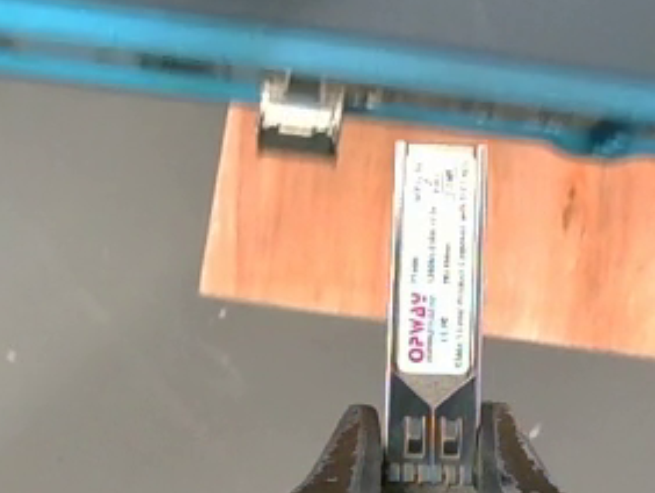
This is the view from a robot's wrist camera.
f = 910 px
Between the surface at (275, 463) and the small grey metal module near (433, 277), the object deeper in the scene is the surface at (275, 463).
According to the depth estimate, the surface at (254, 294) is 422 mm from the camera.
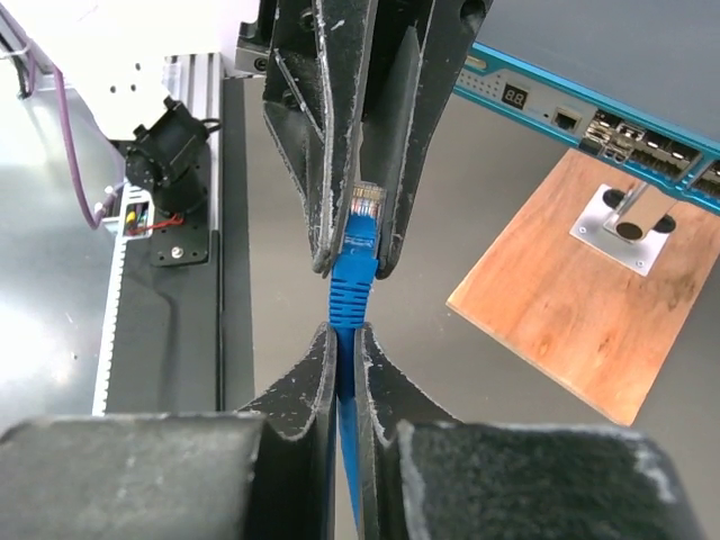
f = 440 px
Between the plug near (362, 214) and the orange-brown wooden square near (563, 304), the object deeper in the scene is the orange-brown wooden square.
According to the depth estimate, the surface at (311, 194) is 141 mm from the camera.
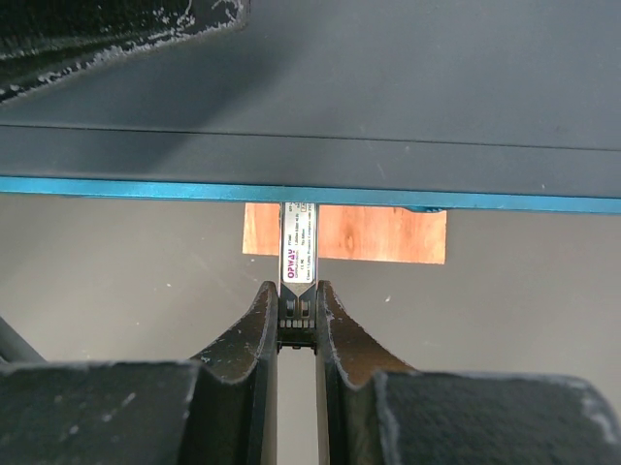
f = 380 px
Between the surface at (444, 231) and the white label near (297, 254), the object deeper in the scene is the surface at (444, 231).
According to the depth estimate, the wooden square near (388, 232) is 418 mm from the camera.
